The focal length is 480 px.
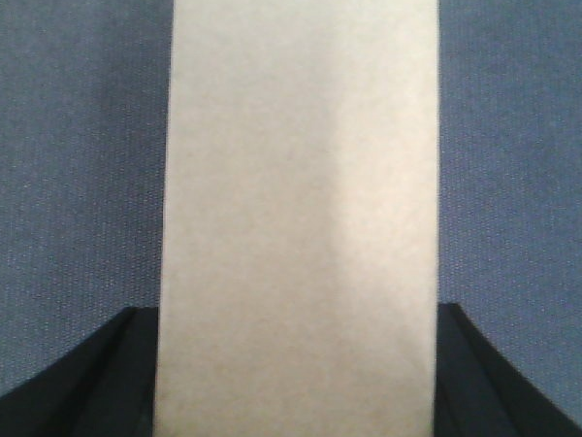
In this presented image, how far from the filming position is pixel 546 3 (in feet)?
0.841

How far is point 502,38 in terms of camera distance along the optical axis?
25.3 centimetres

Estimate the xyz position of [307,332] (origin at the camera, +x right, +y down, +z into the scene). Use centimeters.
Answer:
(0.3, 1.9, 7.9)

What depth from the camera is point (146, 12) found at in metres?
0.243

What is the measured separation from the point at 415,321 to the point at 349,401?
1.7 centimetres

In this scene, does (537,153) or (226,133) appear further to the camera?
(537,153)

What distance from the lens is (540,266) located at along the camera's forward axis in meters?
0.247

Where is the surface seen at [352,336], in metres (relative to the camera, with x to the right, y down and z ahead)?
(0.010, 0.019, 0.080)

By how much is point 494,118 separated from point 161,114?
0.563 ft

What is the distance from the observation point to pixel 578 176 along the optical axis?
0.824ft

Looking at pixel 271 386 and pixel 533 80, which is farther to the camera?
pixel 533 80

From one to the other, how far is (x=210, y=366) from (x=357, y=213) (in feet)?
0.115

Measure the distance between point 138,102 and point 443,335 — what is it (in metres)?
0.199

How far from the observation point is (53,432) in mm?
65

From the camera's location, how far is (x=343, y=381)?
0.079m

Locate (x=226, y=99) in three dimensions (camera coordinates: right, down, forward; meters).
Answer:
(-0.011, -0.021, 0.083)

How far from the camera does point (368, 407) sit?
8.0cm

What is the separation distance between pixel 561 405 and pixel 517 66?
0.569 ft

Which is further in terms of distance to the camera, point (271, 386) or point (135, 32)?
point (135, 32)

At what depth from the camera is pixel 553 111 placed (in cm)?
25.2
